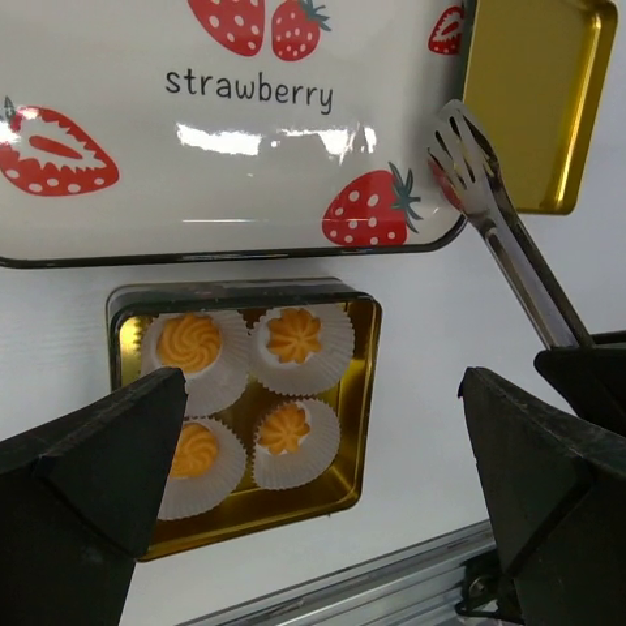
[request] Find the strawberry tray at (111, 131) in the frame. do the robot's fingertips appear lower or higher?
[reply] lower
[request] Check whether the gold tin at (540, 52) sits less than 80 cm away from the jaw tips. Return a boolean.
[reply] true
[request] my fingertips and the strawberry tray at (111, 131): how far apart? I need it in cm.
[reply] 22.2
